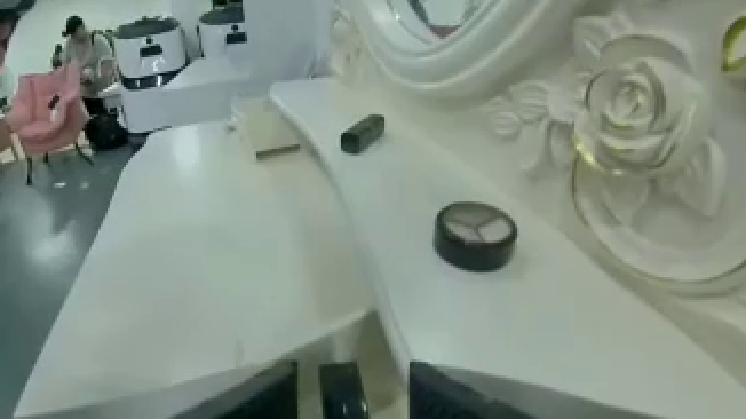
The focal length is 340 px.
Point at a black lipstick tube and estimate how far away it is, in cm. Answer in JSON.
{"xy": [364, 133], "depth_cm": 34.1}
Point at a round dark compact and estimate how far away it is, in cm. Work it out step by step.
Pixel: (474, 232)
Endpoints: (435, 236), (516, 236)
Apparent size = 516 - 435 = 81 px
Physical size ≈ 4.7 cm
Depth = focal length × physical size / apparent size = 340 × 4.7 / 81 = 19.7 cm
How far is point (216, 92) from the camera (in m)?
1.29
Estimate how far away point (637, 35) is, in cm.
12.8
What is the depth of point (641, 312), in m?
0.15
